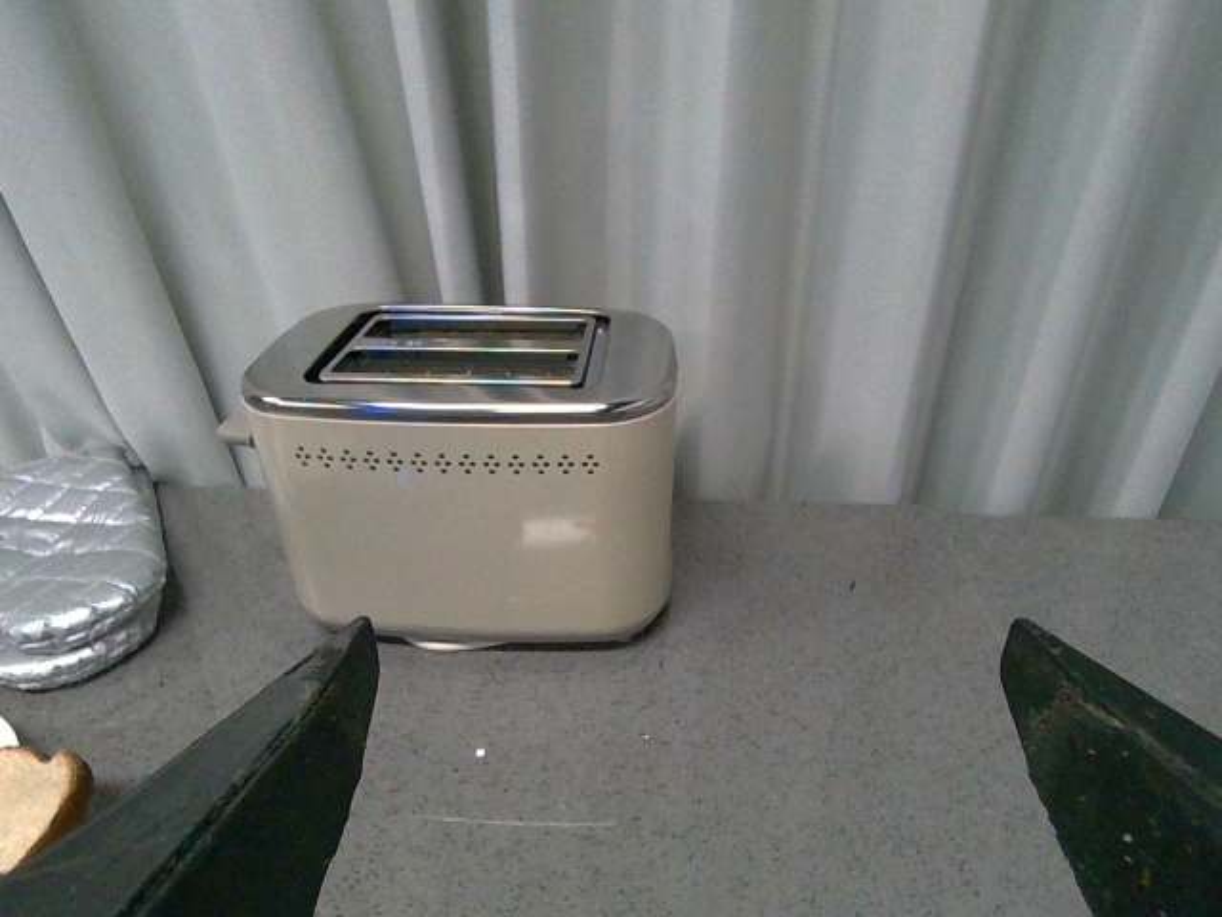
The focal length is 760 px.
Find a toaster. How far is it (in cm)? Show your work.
Position in the image: (468, 459)
Opposite edges: (263, 473), (670, 482)
Apparent span = √((670 − 263)² + (482 − 473)²) = 407 px
Real span ≈ 23.3 cm
Distance from the camera = focal length × real span / apparent span = 760 × 23.3 / 407 = 43.5 cm
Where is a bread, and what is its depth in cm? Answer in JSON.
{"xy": [44, 791], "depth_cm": 35.9}
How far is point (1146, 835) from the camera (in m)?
0.075
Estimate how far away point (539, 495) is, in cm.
42.1
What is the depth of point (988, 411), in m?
0.629
